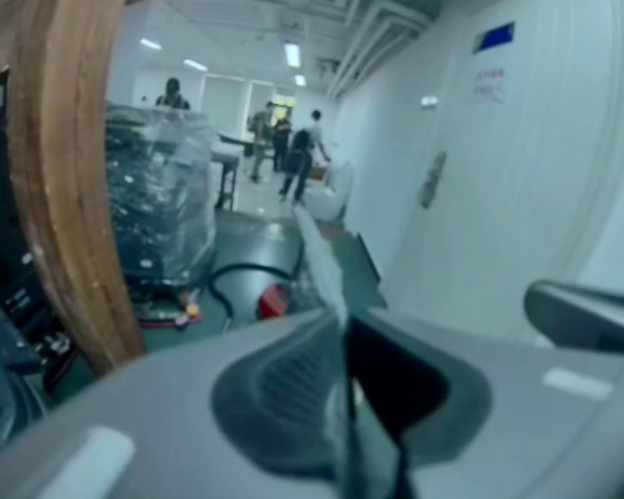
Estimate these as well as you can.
**The spot at (360, 37) and the spot at (196, 267): which of them is farther from the lens?
Options: the spot at (360, 37) | the spot at (196, 267)**
the spot at (360, 37)

**What's the z-distance of the spot at (168, 302) from the camera?
Options: 274 centimetres | 125 centimetres | 600 centimetres**
125 centimetres

**Of the spot at (531, 91) and the spot at (347, 30), which has the smaller depth?
Options: the spot at (347, 30) | the spot at (531, 91)**
the spot at (531, 91)

**How much is the distance from the spot at (168, 302) to the spot at (480, 46)?
Options: 1848 centimetres | 914 centimetres | 224 centimetres | 452 centimetres**
224 centimetres

**How far away does the spot at (480, 46) sit from the point where this was shot?
Options: 138 centimetres | 93 centimetres | 63 centimetres | 205 centimetres**
63 centimetres

**Find the real distance, not the image one, between the spot at (196, 267) and the spot at (347, 30).
Options: 331 centimetres | 617 centimetres**
331 centimetres

